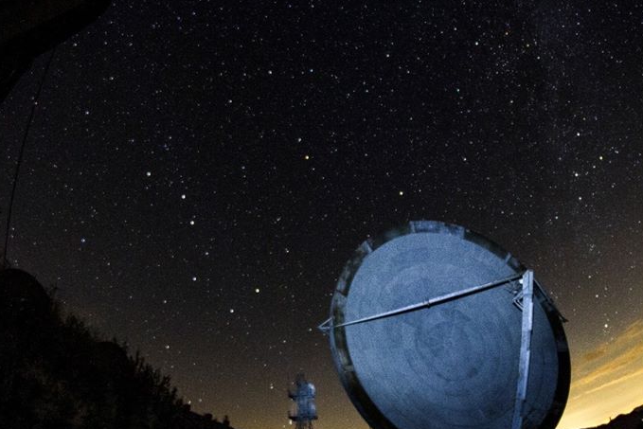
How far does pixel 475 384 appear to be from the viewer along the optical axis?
14.0 m

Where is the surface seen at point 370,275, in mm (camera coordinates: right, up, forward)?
(1225, -1503, 14125)

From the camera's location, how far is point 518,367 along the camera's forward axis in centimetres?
1343

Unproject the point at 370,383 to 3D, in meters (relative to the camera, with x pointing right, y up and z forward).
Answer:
(1.15, -3.91, 13.22)

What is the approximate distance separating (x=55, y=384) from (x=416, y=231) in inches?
355

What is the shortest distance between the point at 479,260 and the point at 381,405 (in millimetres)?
4727

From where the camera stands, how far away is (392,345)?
13.8 m

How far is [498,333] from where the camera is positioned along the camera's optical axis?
47.7 ft

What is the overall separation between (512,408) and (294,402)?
729 inches

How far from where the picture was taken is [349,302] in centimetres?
1370

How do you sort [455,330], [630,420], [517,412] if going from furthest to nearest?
1. [630,420]
2. [455,330]
3. [517,412]

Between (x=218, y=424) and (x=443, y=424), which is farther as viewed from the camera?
(x=218, y=424)

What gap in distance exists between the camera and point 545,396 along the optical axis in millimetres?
14339

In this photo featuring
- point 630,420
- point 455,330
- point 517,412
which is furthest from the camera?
point 630,420

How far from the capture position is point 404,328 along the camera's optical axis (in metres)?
14.1

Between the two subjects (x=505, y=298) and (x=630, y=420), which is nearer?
(x=505, y=298)

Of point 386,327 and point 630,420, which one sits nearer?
point 386,327

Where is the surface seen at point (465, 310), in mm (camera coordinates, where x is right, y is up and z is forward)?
(3729, -2481, 14676)

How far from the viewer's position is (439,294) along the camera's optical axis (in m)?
14.5

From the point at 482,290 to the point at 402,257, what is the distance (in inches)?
87.2

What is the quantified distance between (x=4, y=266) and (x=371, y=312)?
8.38 m

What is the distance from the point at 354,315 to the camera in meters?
13.6

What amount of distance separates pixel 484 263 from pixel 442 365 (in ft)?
9.78
